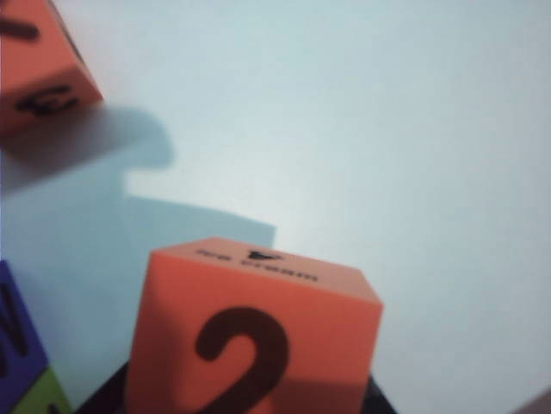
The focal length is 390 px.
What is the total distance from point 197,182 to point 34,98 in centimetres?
7.3

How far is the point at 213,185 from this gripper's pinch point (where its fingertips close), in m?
0.109

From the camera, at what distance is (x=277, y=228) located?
197 mm

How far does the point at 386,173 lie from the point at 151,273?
0.159 meters

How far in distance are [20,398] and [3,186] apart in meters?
0.086

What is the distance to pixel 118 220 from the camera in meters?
0.179

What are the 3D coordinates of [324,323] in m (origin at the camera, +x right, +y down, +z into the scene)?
(0.008, 0.023, 0.078)

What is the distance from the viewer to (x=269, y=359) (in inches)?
3.06

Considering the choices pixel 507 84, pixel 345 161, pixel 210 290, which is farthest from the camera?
pixel 507 84

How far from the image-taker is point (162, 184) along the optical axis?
0.184 meters

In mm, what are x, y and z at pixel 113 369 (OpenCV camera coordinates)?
(-77, 74, 179)

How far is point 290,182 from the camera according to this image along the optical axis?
199 mm

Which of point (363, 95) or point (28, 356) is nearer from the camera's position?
point (28, 356)

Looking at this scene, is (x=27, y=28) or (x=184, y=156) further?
(x=184, y=156)

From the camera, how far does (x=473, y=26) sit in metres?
0.225

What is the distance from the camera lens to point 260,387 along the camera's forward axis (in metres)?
0.077

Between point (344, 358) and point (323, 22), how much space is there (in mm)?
178

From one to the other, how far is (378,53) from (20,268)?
0.662ft

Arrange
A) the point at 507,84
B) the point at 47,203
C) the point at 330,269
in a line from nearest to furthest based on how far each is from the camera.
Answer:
the point at 330,269
the point at 47,203
the point at 507,84

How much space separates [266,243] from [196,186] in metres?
0.044

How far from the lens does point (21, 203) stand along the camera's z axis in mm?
170

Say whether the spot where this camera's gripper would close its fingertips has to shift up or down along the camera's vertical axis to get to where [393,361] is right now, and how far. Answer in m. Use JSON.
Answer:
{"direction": "down", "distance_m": 0.046}

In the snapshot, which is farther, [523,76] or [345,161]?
[523,76]

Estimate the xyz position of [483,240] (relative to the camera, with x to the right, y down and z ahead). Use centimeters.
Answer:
(11.6, 1.9, 22.7)

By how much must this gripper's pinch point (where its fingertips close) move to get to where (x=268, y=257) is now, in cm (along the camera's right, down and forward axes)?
(0.5, -2.4, 1.5)

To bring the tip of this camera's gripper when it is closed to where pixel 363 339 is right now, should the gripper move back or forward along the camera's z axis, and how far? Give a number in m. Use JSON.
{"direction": "back", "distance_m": 0.017}

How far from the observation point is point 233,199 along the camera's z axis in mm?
192
